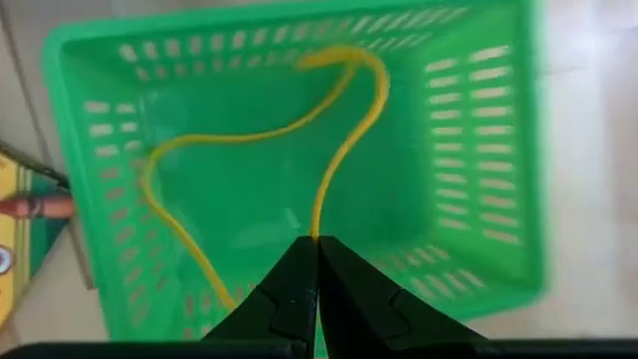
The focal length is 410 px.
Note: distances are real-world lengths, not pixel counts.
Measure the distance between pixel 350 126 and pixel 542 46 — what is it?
105mm

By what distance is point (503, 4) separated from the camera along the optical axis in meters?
0.140

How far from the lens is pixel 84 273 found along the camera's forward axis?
0.546 ft

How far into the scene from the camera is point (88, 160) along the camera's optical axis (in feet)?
0.372

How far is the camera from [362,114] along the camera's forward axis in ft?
0.614

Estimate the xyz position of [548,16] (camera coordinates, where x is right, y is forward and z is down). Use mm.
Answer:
(110, 207, -78)

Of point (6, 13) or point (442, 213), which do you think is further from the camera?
point (442, 213)

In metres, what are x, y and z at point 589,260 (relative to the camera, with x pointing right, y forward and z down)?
(0.147, 0.233, 0.045)

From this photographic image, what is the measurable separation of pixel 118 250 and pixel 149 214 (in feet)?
0.109

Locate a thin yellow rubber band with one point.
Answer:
(263, 136)

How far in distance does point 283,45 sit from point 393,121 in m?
0.068

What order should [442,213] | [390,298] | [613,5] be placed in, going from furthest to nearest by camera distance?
[613,5] → [442,213] → [390,298]

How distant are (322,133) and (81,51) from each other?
100mm

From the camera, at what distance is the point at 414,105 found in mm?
193

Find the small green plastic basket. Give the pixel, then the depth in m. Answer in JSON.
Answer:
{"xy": [300, 166], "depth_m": 0.183}

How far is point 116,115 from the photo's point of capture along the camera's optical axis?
0.454 ft

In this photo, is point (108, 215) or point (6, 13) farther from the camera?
point (6, 13)

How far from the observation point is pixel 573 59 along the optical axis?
0.701 feet

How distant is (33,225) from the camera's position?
15.1 centimetres
